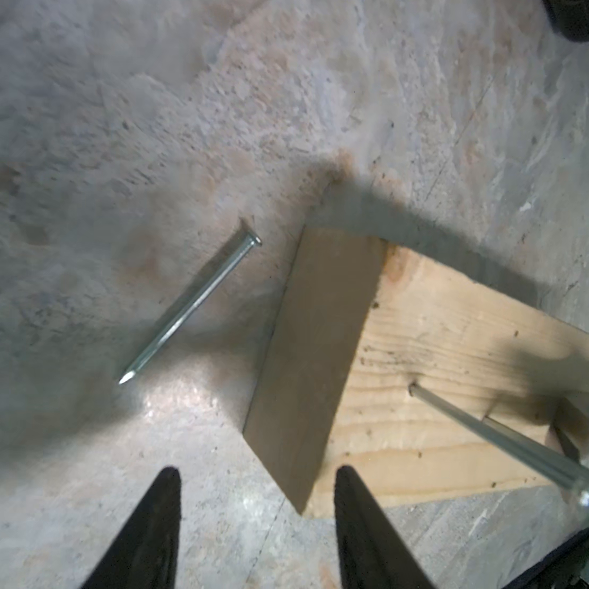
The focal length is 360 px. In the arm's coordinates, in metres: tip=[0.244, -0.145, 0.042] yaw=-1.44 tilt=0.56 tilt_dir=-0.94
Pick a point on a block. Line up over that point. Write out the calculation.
Block: at (415, 349)
Going straight down, the gripper lands at: (211, 413)
Gap right in the picture ≈ 0.053 m
Gap up in the picture ≈ 0.025 m
Picture right, in the arm's axes = (cos(yaw), sin(yaw)) = (cos(-1.44), sin(-1.44)) = (0.130, -0.991)
Picture up, in the arm's axes = (-sin(yaw), cos(yaw)) = (0.991, 0.130)
Move = gap right × picture right + gap up × picture up = 0.053 × (0.130, -0.991) + 0.025 × (0.991, 0.130) = (0.032, -0.049) m
Goal = tip + move = (0.244, -0.145) + (0.032, -0.049) = (0.276, -0.194) m
Length of the move = √(0.032² + (-0.049)²) = 0.059 m
Already lined up (within 0.02 m)? 0.059 ≥ 0.02, so no
